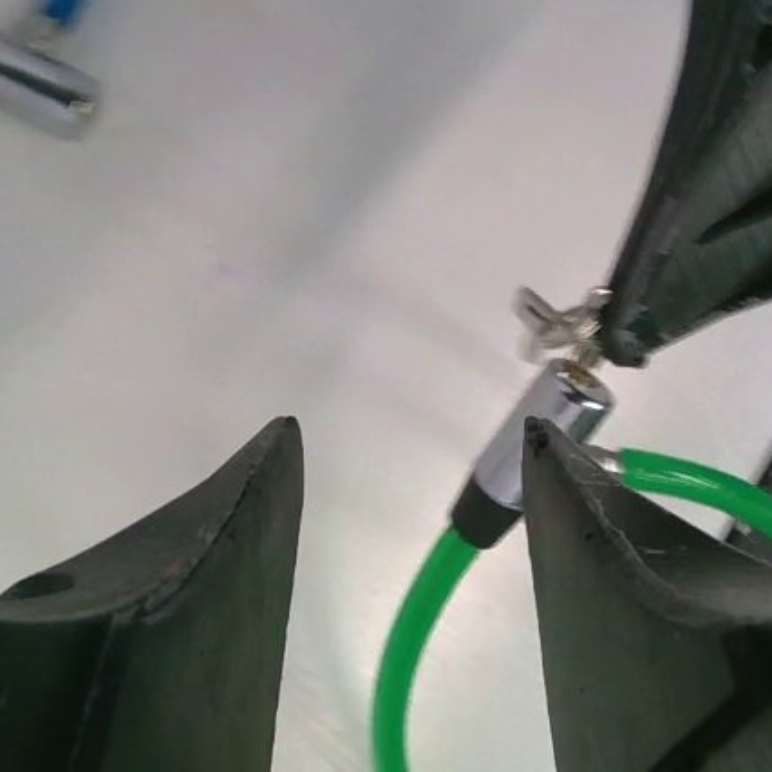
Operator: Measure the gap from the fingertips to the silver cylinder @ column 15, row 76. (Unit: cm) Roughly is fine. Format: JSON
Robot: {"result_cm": 21}
